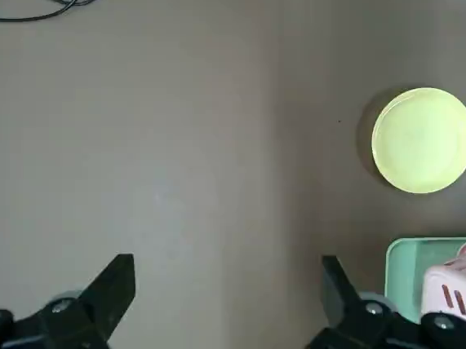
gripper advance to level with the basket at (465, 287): 198 mm.
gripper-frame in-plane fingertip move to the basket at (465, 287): Right: 259 mm, down: 125 mm.
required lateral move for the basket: Right.
